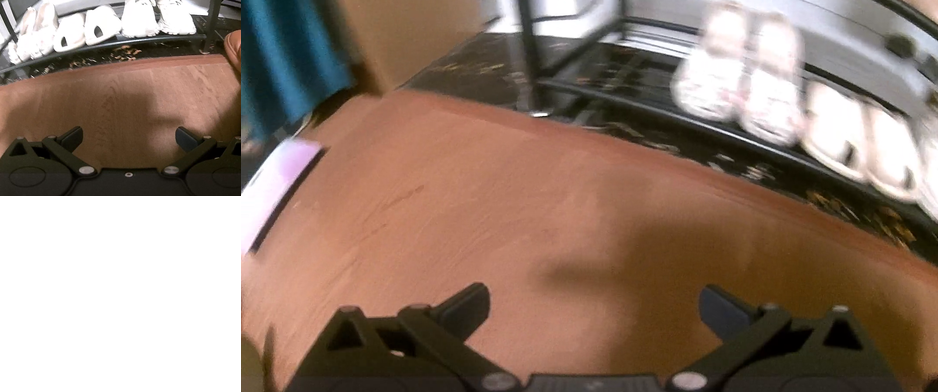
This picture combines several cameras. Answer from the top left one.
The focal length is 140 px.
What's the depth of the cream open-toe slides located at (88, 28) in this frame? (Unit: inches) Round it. Depth: 12 inches.
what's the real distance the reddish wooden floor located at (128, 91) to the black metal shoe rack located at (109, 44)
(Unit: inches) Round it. Just about 5 inches.
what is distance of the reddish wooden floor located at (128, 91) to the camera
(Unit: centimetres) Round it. Looks like 29 centimetres.
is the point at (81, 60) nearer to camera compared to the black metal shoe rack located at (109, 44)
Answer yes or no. No
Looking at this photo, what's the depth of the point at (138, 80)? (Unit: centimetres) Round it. I'd say 31 centimetres.
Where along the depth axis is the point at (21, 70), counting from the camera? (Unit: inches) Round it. Its depth is about 16 inches.
